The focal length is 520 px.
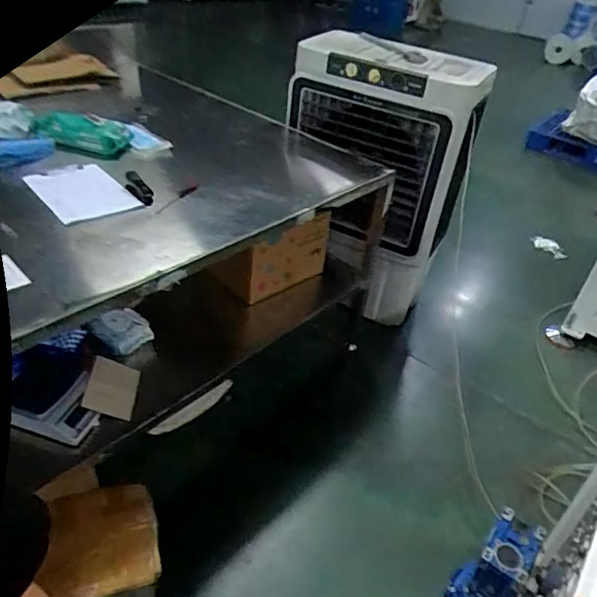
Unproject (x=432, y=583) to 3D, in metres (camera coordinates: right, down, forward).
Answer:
(0.363, 0.772, 1.420)

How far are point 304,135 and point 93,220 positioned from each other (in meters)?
0.91

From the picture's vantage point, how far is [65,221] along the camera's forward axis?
1.20 m

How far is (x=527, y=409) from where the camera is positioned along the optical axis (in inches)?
79.92

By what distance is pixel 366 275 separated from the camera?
2.08 m

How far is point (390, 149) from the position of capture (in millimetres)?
1853

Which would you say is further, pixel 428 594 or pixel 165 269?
pixel 428 594

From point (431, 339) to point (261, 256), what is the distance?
0.94 metres

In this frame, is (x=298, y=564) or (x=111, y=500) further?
(x=298, y=564)

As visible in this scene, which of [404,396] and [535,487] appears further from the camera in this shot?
[404,396]

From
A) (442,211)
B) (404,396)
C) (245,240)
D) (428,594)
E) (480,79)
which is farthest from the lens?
(442,211)

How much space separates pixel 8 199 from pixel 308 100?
3.434 feet

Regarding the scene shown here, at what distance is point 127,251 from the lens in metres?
1.16

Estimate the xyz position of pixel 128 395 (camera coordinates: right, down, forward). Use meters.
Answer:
(-0.435, 0.248, 1.340)

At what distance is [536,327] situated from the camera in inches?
97.08

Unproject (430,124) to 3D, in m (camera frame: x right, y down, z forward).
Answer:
(0.451, -0.596, 1.795)

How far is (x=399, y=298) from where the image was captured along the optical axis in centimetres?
213.4

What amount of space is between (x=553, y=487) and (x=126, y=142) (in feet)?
5.65

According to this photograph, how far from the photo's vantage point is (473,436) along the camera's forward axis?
1916 millimetres

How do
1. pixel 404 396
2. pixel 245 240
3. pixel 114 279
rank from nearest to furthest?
1. pixel 114 279
2. pixel 245 240
3. pixel 404 396

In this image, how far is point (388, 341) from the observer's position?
2152 mm

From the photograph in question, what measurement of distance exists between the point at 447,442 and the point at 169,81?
1.72m

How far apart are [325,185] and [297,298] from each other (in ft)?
1.67
